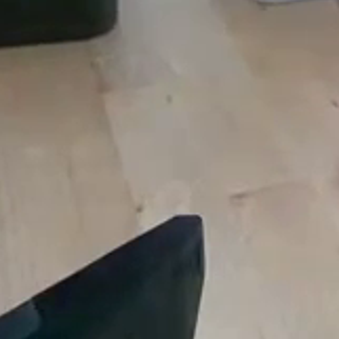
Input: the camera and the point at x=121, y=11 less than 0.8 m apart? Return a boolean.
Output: true
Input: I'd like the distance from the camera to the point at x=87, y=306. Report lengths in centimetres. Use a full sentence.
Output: Relative to the camera, the point at x=87, y=306 sits at a depth of 7.7 cm.
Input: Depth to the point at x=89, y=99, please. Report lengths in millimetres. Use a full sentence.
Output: The point at x=89, y=99 is at a depth of 421 mm.
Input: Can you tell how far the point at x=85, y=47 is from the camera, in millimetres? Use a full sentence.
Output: The point at x=85, y=47 is at a depth of 455 mm.
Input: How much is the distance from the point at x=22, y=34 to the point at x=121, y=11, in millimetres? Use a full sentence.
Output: From the point at x=22, y=34 to the point at x=121, y=11 it is 70 mm.
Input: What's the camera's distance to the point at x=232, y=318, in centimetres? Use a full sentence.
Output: Seen from the camera, the point at x=232, y=318 lies at a depth of 31.9 cm.
